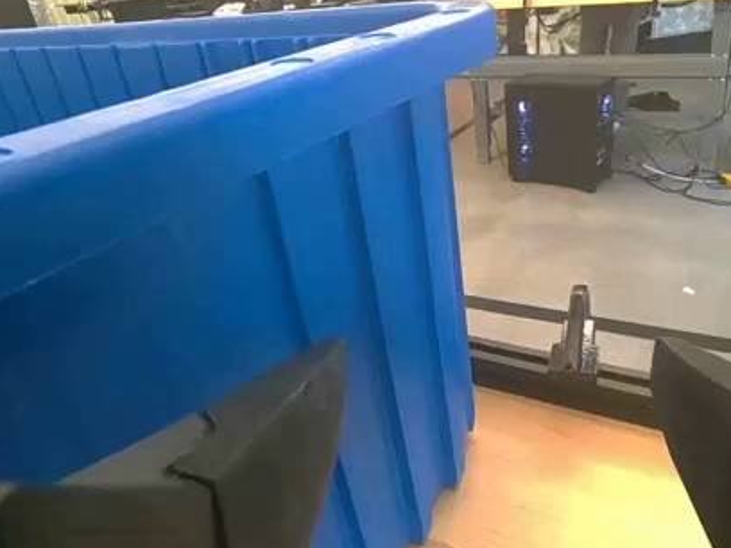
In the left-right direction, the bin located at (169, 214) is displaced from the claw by 5.2 cm left.
